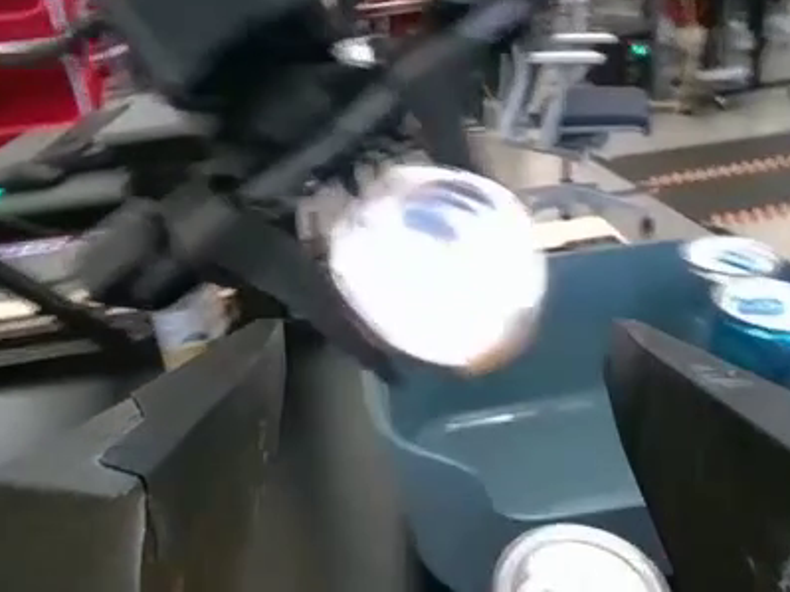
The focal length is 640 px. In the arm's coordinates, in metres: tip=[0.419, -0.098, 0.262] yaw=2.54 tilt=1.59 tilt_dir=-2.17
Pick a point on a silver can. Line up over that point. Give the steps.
Silver can: pixel (565, 559)
Where the gripper would land: below the picture
Offset right in the picture ≈ 0.040 m
Offset up in the picture ≈ 0.076 m
Picture right, in the arm's axes = (cos(yaw), sin(yaw)) = (cos(2.54), sin(2.54)) = (-0.824, 0.566)
Picture up, in the arm's axes = (-sin(yaw), cos(yaw)) = (-0.566, -0.824)
Move = offset right × picture right + offset up × picture up = 0.040 × (-0.824, 0.566) + 0.076 × (-0.566, -0.824) = (-0.076, -0.040) m
Goal = tip + move = (0.419, -0.098) + (-0.076, -0.040) = (0.343, -0.138) m
Length of the move = √((-0.076)² + (-0.040)²) = 0.086 m
Already lined up (within 0.02 m)? 0.086 ≥ 0.02, so no
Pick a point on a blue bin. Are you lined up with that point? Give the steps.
Blue bin: pixel (503, 440)
Where the gripper would land: below the picture
Offset right in the picture ≈ 0.050 m
Offset up in the picture ≈ 0.286 m
Picture right, in the arm's axes = (cos(yaw), sin(yaw)) = (cos(2.54), sin(2.54)) = (-0.824, 0.566)
Picture up, in the arm's axes = (-sin(yaw), cos(yaw)) = (-0.566, -0.824)
Move = offset right × picture right + offset up × picture up = 0.050 × (-0.824, 0.566) + 0.286 × (-0.566, -0.824) = (-0.203, -0.207) m
Goal = tip + move = (0.419, -0.098) + (-0.203, -0.207) = (0.216, -0.305) m
Length of the move = √((-0.203)² + (-0.207)²) = 0.290 m
Lined up (within 0.02 m)? 0.290 ≥ 0.02, so no
